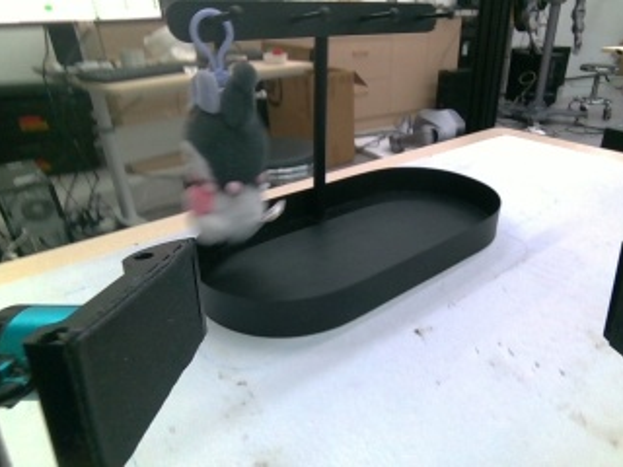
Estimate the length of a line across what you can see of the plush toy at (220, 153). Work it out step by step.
Physical size ≈ 5.9 cm
Endpoints: (184, 156), (267, 150)
Size in pixels = sqrt((267 - 184)^2 + (156 - 150)^2) = 83 px
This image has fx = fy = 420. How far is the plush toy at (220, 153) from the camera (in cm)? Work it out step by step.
Distance = focal length * physical size / size in pixels = 420 * 5.9 / 83 = 29.9 cm
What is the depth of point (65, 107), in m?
2.115
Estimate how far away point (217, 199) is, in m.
0.306
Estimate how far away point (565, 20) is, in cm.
363.8
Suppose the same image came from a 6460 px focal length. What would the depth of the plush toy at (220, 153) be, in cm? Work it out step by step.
Distance = focal length * physical size / size in pixels = 6460 * 5.9 / 83 = 459.2 cm
